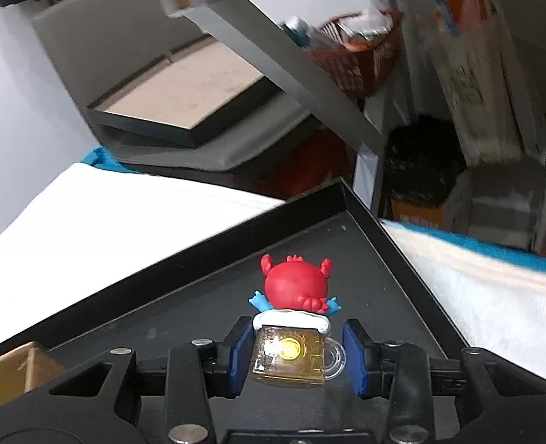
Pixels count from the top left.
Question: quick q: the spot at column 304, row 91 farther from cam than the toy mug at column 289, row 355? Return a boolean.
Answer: True

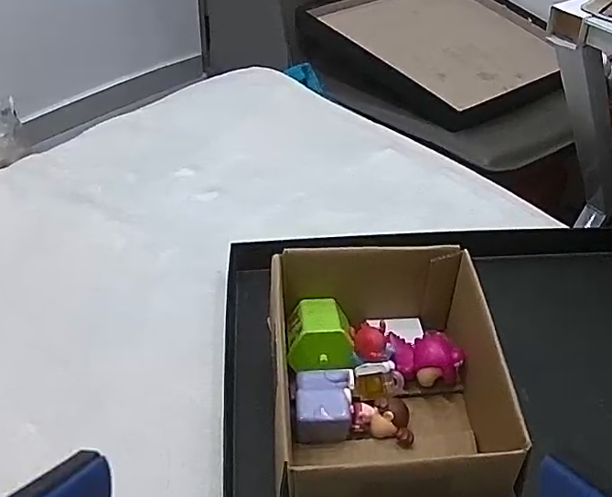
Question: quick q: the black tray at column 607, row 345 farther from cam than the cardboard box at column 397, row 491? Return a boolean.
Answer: True

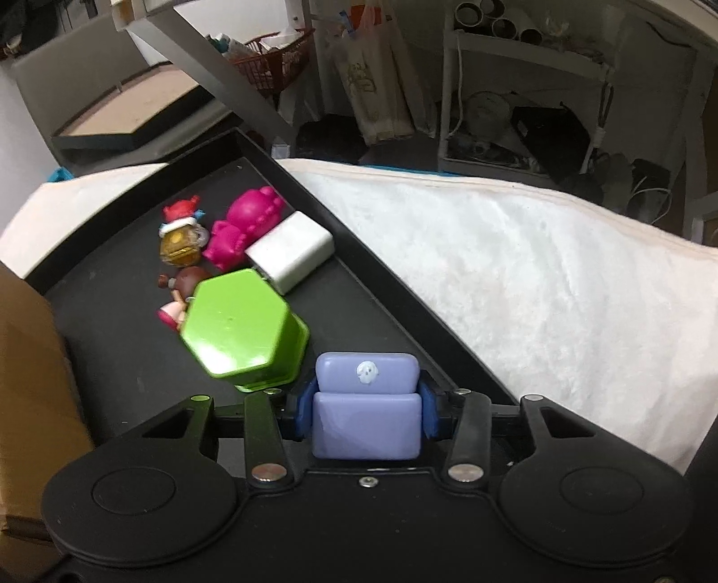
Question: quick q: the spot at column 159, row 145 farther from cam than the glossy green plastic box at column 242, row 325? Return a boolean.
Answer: True

